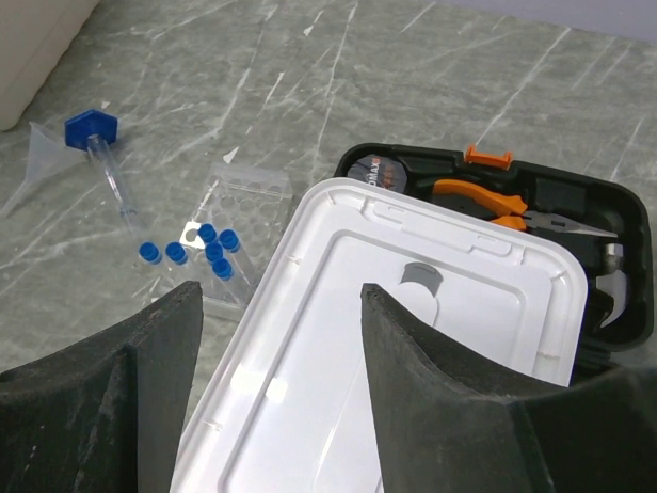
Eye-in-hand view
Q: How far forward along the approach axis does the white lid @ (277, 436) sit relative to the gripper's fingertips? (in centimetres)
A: 1.6 cm
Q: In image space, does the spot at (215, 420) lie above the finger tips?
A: no
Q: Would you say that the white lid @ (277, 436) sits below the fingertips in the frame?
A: yes
